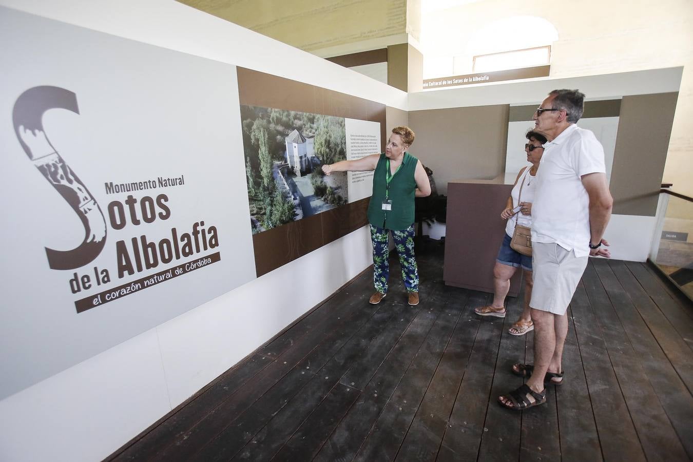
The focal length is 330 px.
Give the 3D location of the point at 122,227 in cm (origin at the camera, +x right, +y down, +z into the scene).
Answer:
(-103, -2, 154)

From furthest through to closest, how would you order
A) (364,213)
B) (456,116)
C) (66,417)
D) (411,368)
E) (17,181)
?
(456,116) → (364,213) → (411,368) → (66,417) → (17,181)

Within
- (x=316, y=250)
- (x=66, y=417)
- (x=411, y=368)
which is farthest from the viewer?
(x=316, y=250)

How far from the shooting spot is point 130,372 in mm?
1732

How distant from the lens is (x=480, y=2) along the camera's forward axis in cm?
786

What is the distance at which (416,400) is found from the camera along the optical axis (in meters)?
2.02

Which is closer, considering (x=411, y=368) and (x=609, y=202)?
(x=609, y=202)

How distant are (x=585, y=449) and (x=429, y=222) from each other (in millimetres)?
3536

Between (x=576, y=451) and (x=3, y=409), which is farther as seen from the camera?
(x=576, y=451)

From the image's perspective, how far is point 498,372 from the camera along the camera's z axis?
7.38ft

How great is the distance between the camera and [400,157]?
9.33 ft

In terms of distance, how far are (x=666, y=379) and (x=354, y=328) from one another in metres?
2.11

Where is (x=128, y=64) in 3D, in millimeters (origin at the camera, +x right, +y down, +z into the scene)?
(-981, -750, 1503)

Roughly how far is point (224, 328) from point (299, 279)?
0.82 meters

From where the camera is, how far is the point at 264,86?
88.7 inches

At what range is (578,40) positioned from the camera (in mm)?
7082

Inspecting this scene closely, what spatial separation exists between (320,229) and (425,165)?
2636 mm

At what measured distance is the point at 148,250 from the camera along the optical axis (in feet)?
5.40

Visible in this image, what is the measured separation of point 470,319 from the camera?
9.64ft

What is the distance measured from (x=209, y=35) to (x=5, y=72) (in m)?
1.01

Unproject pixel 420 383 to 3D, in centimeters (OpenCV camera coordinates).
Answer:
(48, 99, 216)

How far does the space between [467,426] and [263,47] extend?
265 cm
